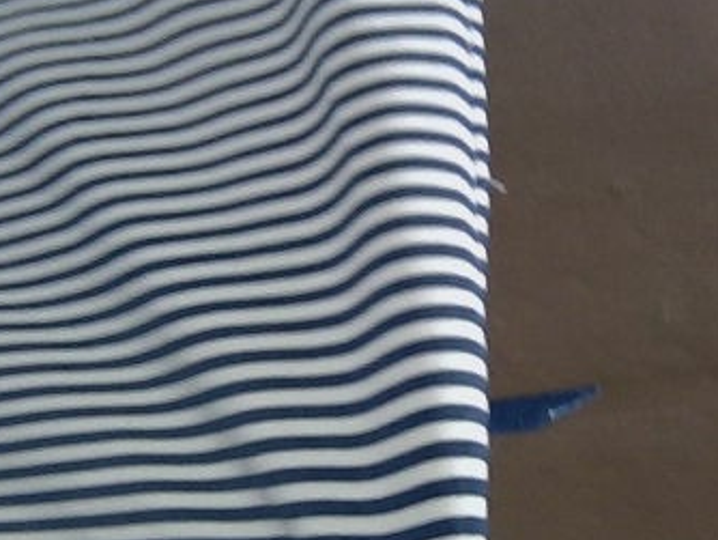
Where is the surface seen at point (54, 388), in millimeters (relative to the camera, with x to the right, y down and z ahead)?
(-70, 28, 232)

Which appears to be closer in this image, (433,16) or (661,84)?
(433,16)

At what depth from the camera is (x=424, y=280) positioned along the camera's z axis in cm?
20.7

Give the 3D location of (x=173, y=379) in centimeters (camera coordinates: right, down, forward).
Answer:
(-4.2, 2.5, 22.5)

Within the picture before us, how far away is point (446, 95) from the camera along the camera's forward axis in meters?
0.224

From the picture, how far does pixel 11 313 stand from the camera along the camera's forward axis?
0.243 m

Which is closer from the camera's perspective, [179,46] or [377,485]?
[377,485]

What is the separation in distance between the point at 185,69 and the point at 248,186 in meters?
0.039

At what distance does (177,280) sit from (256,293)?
0.020 m

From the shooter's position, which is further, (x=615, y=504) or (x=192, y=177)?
(x=615, y=504)

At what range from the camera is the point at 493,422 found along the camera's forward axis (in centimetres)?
28.1

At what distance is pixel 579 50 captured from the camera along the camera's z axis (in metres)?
0.273

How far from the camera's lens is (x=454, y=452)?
19.3 cm

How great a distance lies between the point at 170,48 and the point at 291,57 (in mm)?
36

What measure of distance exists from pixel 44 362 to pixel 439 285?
97 mm

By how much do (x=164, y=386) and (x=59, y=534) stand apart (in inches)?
1.55

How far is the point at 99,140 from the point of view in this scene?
0.251 m

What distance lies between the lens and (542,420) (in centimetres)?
27.9

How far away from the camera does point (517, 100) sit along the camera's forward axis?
0.277 m

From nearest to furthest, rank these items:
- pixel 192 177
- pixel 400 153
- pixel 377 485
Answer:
pixel 377 485 → pixel 400 153 → pixel 192 177

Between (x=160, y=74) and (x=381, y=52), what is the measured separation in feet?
0.204

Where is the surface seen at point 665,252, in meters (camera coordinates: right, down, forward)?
(0.084, -0.005, 0.272)

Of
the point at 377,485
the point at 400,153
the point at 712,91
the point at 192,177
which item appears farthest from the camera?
the point at 712,91
